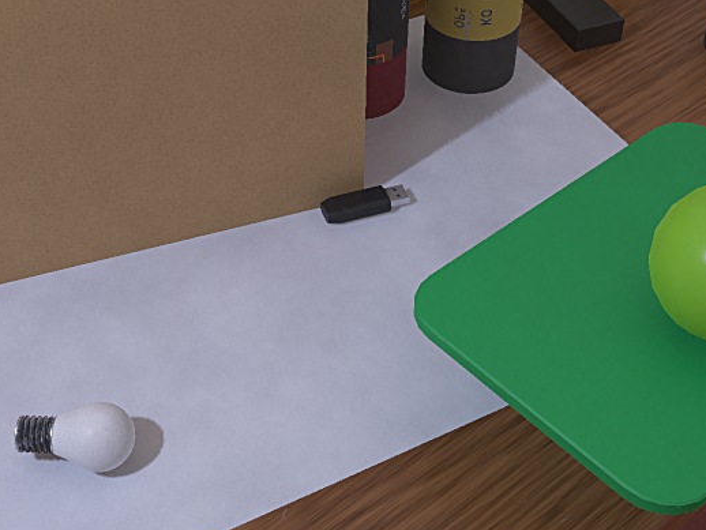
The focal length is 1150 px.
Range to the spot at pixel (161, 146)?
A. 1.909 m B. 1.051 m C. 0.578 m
C
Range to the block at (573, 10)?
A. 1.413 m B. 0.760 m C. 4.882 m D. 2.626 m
B
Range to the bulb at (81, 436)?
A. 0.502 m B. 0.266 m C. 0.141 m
A
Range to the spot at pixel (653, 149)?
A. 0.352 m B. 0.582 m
B
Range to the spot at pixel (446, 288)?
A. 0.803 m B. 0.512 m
B
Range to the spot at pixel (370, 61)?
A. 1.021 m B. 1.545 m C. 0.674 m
C
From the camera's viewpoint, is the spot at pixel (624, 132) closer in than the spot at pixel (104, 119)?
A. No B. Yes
A
